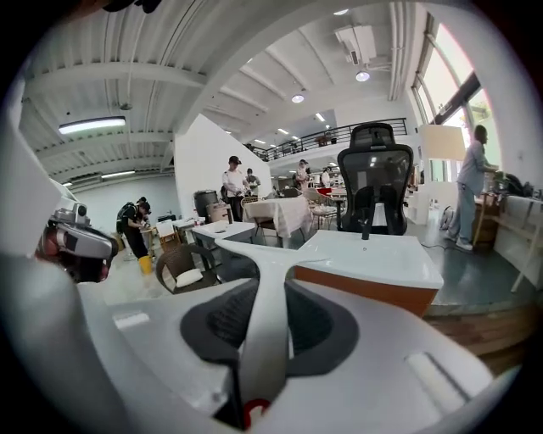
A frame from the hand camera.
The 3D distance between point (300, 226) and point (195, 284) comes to 1.39 metres.
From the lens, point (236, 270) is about 1.22 metres away.
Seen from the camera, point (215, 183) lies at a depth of 3.36 metres.
